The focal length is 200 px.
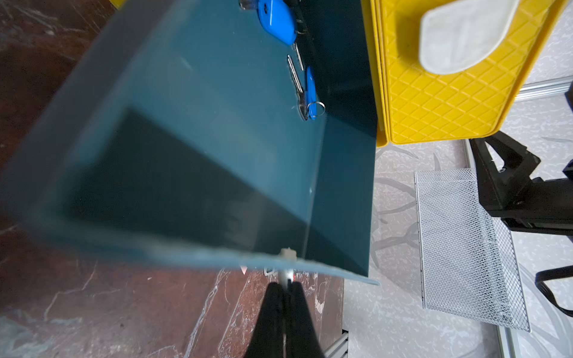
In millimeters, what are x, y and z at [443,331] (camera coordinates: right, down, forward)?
(420, 383, 544)

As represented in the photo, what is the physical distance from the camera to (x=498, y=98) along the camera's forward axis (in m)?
0.135

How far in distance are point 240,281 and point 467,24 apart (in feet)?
0.847

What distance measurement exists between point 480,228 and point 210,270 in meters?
0.722

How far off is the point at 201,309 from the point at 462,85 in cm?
25.8

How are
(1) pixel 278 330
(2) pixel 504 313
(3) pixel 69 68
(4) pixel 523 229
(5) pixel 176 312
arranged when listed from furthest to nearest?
(2) pixel 504 313 → (4) pixel 523 229 → (5) pixel 176 312 → (3) pixel 69 68 → (1) pixel 278 330

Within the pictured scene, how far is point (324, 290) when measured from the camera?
1.522ft

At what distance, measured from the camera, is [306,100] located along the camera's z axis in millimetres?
197

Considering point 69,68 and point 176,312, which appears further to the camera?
point 176,312

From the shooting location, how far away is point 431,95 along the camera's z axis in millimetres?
141

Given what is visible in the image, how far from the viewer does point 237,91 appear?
0.120 metres

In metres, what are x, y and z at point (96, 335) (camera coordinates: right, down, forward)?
(-0.113, 0.087, 0.118)

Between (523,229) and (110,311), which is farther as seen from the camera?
(523,229)

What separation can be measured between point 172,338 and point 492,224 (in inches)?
30.21

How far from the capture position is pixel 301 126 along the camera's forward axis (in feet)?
0.625

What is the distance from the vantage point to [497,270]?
0.522 meters

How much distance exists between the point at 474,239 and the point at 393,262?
21.9 centimetres

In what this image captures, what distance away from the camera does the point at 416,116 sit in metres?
0.160

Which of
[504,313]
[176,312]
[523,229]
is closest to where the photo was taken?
[176,312]

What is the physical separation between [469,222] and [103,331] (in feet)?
2.596

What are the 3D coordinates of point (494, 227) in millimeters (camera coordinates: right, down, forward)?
(573, 124, 560)

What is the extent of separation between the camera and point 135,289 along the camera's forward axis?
137 millimetres
